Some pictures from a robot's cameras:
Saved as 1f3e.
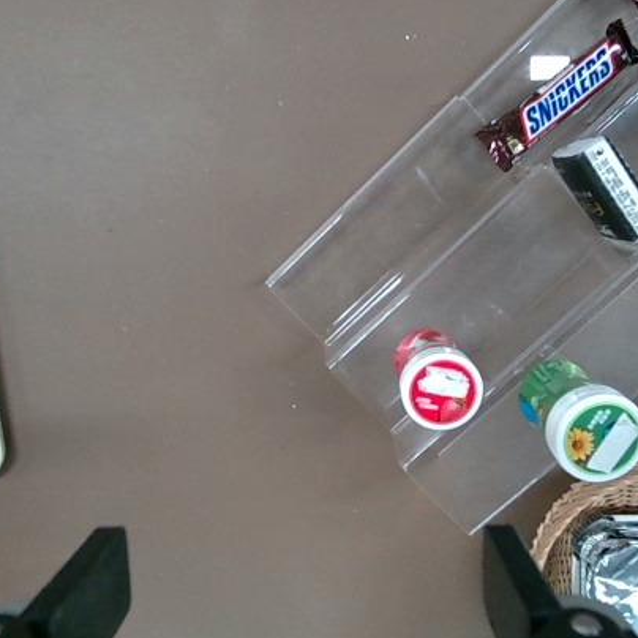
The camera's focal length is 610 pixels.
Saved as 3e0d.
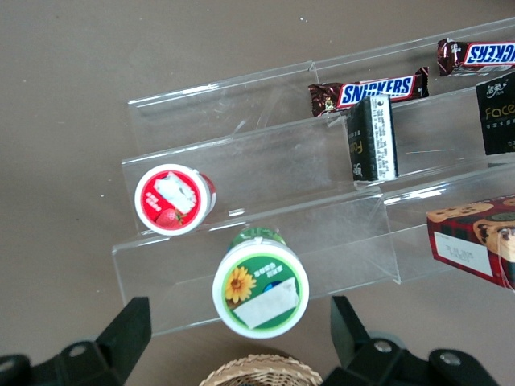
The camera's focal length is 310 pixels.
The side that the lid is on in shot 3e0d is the left.
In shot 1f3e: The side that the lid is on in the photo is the right.
